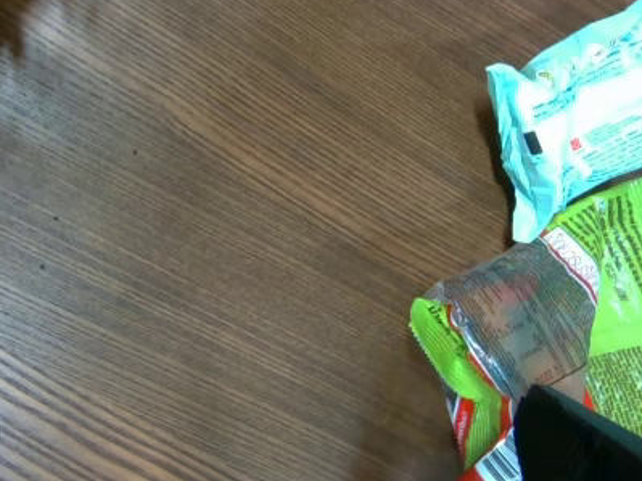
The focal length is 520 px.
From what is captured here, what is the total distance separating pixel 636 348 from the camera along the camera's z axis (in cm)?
25.9

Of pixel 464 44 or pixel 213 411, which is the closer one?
pixel 213 411

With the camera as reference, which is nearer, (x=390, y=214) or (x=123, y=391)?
(x=123, y=391)

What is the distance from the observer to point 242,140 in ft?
0.780

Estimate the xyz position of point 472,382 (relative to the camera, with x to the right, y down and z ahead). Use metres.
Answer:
(0.063, 0.060, 0.230)

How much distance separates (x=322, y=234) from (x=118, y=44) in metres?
0.127

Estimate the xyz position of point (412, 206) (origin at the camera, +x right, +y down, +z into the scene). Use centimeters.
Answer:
(4.3, -1.6, 25.9)

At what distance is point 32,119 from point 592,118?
0.247m

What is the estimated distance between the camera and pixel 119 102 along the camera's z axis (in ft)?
0.734

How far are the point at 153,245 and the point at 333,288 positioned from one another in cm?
8.6

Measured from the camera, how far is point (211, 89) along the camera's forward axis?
0.234 metres

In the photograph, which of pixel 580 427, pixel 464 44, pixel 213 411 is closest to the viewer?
pixel 580 427

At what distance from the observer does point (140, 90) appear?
22.6 cm

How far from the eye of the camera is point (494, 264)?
0.796 ft

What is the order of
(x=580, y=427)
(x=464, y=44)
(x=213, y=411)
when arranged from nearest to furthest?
(x=580, y=427)
(x=213, y=411)
(x=464, y=44)

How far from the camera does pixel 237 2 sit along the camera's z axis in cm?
23.5

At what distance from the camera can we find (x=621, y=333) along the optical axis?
0.260 m

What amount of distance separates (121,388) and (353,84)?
177mm

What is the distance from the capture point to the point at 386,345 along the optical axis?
25.8cm

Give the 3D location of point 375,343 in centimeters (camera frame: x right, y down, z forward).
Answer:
(2.5, 4.9, 25.7)

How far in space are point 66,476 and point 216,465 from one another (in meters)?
0.067

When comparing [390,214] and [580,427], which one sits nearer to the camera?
[580,427]

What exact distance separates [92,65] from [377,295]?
0.169 metres
